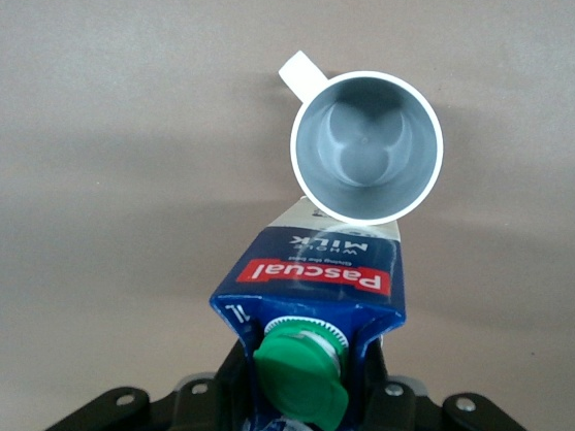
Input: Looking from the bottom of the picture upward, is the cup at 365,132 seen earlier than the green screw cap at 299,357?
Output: no
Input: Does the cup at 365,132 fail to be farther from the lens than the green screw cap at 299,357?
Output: no
